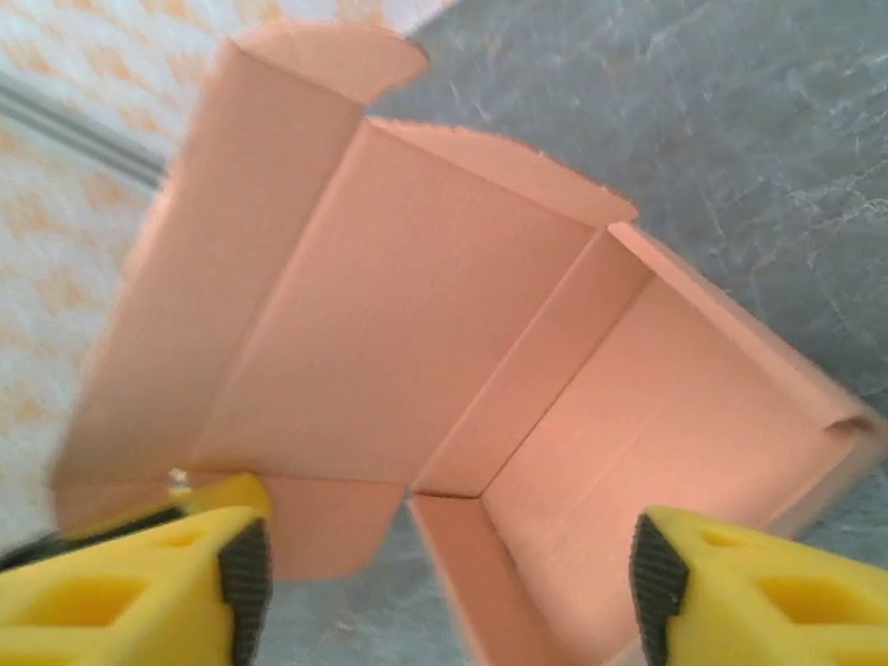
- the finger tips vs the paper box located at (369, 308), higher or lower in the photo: Lower.
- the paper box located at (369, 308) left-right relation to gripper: Left.
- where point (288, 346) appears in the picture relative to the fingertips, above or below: Above.
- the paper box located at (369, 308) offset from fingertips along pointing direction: 0.117 meters.
